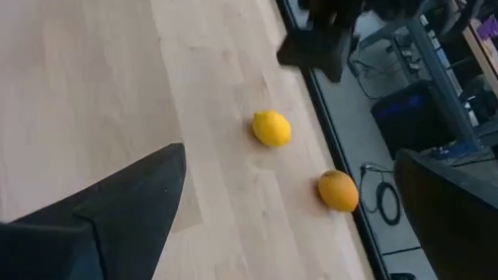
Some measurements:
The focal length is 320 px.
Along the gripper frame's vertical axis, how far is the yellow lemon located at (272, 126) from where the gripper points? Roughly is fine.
6 in down
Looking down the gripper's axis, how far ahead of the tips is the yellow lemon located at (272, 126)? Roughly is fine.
13 in
